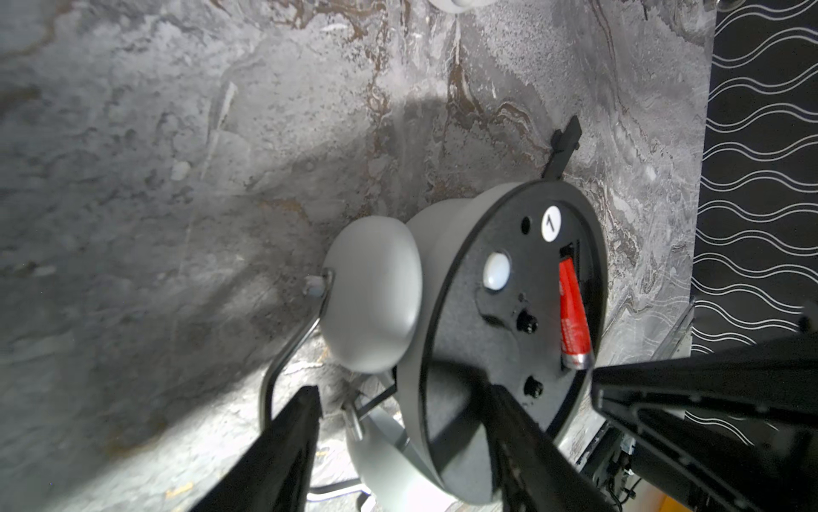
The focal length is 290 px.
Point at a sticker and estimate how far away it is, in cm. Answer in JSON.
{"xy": [552, 217], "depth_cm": 10.8}
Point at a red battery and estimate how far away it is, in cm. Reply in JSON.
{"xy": [577, 354], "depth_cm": 11.9}
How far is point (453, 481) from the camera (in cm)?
9.1
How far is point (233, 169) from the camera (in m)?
0.092
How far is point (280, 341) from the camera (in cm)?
10.7
